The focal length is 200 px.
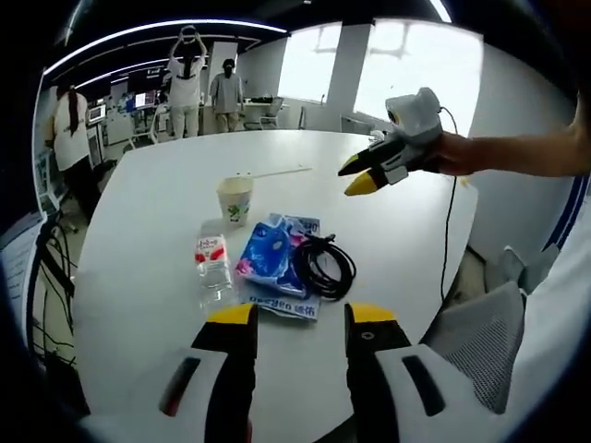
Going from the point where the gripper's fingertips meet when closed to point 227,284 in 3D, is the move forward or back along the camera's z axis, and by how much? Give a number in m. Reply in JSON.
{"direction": "forward", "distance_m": 0.092}

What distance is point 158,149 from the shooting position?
0.677 metres

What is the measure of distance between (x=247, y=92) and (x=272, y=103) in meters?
2.870

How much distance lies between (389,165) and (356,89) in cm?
302.7

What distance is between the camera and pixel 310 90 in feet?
10.530

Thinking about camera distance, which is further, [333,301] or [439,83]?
[439,83]

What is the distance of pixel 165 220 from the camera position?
1.131ft

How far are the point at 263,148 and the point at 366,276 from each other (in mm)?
685

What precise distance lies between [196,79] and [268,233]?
2.714 m

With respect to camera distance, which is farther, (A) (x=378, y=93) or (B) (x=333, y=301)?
(A) (x=378, y=93)

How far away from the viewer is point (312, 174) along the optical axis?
63.2 cm

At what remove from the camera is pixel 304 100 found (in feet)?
10.937

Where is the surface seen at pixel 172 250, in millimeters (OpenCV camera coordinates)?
(-232, 55, 290)

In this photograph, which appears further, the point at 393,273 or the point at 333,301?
the point at 393,273

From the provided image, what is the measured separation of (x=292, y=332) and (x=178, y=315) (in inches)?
6.28

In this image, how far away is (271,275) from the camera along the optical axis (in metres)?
0.259

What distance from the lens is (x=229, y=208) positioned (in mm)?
338

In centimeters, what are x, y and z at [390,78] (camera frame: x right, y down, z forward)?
(124.0, -198.1, 199.5)

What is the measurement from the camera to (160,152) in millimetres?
647

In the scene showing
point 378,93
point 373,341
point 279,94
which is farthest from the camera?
point 279,94

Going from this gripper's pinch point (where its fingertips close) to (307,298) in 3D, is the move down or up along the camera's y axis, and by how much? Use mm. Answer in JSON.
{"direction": "down", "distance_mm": 62}

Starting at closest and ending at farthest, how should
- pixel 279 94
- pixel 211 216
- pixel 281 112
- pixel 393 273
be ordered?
pixel 393 273 < pixel 211 216 < pixel 281 112 < pixel 279 94

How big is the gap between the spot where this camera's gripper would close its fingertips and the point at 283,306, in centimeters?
12.7

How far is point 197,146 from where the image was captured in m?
0.737

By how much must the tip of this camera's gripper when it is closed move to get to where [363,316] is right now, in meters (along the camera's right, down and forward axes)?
(0.033, -0.003, -0.040)

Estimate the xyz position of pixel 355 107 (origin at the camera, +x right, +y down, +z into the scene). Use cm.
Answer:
(84.9, -176.5, 261.3)

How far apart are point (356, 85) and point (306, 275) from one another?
3.149 meters
